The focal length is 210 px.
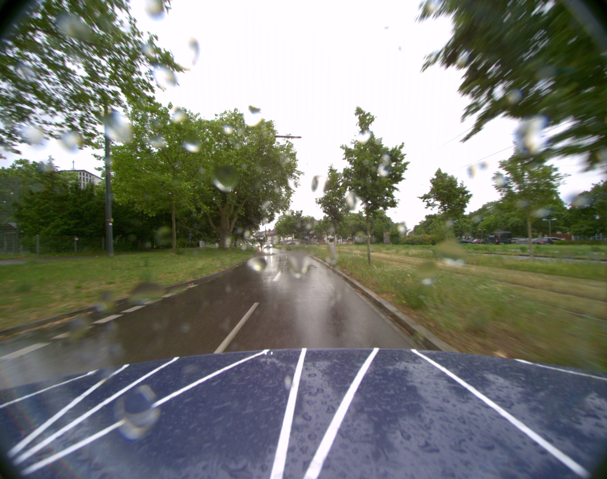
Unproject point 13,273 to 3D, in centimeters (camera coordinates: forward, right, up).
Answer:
(783, -1070, -116)

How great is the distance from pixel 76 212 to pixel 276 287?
1990cm

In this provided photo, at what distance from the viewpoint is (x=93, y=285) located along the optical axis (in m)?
7.40

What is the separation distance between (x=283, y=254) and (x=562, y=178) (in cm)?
2515

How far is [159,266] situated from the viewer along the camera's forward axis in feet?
40.3

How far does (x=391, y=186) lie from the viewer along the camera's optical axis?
899 centimetres

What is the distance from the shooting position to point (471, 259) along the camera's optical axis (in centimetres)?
1348

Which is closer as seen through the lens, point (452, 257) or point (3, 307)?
point (3, 307)

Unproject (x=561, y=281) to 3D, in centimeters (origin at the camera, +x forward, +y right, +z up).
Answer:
(770, 927, -143)

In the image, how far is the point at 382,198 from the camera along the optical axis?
843 centimetres

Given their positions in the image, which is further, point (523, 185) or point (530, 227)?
point (530, 227)

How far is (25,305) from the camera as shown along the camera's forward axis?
5223 millimetres

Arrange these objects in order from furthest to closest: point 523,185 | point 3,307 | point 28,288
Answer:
1. point 28,288
2. point 3,307
3. point 523,185

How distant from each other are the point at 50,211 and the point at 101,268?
41.1ft

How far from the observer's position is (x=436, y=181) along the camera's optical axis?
1735 centimetres

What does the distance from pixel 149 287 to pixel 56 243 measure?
48.0ft

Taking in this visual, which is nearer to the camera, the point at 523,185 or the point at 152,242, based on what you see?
the point at 523,185

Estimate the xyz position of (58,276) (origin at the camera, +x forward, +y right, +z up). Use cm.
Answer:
(801, -926, -129)

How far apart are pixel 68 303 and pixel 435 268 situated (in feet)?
47.1

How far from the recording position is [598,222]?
2882 cm

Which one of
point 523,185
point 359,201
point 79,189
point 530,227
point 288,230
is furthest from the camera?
point 288,230

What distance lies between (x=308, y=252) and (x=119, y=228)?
19076 millimetres

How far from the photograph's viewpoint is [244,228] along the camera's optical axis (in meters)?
40.1
